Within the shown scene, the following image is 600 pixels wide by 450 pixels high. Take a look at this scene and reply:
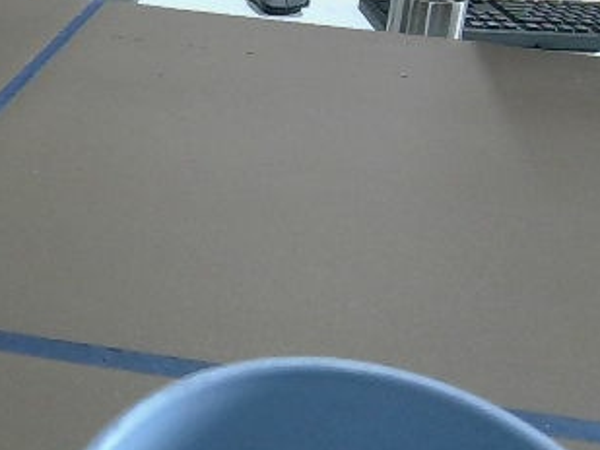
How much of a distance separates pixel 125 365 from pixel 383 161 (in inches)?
8.13

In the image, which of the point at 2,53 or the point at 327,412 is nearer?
the point at 327,412

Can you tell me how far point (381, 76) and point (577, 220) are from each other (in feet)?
0.603

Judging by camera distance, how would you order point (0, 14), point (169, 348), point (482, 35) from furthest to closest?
point (482, 35), point (0, 14), point (169, 348)

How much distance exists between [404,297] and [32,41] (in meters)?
0.329

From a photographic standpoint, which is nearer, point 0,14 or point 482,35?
point 0,14

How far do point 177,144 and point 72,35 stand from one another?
17.6cm

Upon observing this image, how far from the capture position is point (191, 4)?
1.006 metres

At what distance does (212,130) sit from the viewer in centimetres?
47.5

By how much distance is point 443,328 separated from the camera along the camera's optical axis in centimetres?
34.5

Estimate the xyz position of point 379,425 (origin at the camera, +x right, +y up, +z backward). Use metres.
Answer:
(0.012, -0.031, -0.145)

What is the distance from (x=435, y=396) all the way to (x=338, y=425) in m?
0.016

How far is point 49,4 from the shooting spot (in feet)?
2.072

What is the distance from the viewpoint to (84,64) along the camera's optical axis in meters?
0.539

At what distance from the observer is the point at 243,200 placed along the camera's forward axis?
0.413 meters

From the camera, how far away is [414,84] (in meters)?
0.569

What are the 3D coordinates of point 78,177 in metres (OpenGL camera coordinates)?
(-0.104, 0.022, -0.413)

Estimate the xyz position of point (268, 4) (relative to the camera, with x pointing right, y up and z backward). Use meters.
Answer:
(-0.034, 0.248, -0.998)

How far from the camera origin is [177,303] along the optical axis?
13.31 inches

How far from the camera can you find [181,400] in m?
0.134

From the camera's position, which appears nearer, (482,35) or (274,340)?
(274,340)

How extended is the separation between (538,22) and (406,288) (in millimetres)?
717

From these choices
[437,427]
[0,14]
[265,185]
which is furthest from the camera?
[0,14]
